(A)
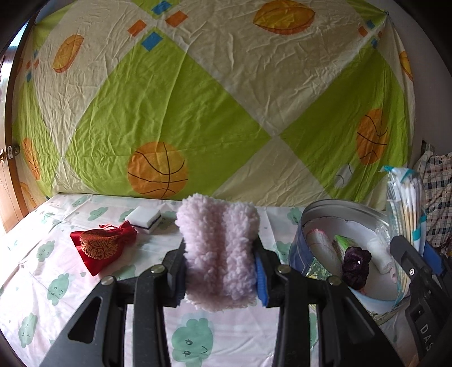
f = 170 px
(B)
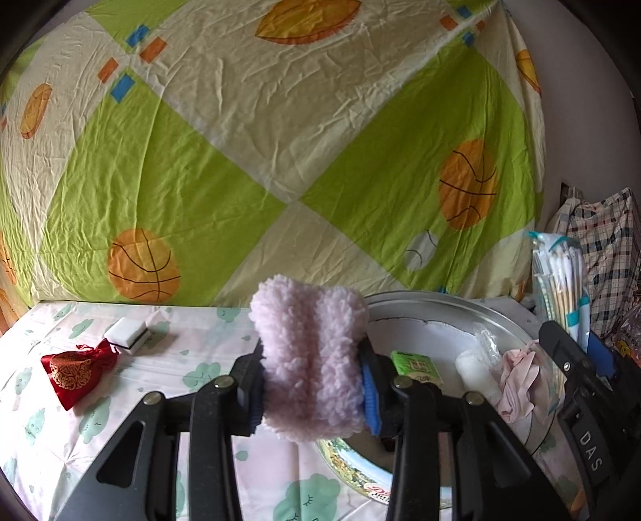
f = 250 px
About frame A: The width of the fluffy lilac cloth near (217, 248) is 38 millimeters.
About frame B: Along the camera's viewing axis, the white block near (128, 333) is 265 millimeters out.
